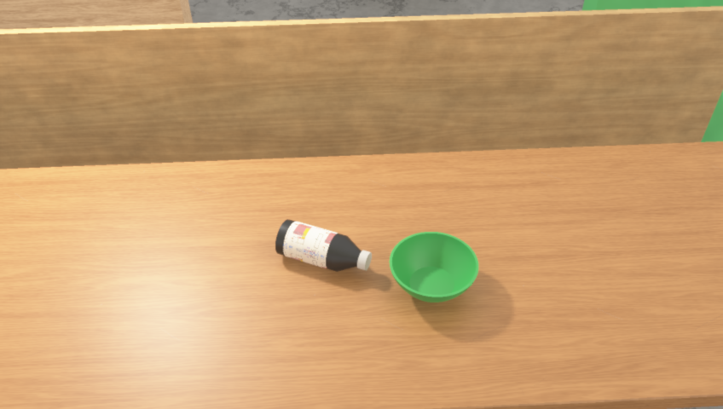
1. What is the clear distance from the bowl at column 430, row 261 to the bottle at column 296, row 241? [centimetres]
4
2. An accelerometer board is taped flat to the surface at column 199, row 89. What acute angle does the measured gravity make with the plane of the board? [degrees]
0
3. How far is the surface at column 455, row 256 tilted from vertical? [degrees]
33
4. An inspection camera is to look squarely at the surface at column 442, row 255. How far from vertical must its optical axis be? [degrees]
53
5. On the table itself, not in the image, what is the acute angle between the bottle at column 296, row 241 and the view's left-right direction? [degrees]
22
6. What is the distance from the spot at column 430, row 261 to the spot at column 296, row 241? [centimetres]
22
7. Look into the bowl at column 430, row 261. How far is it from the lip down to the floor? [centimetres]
5
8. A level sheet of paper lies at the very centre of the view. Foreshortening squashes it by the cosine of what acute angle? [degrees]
48
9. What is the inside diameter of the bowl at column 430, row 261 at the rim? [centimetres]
13
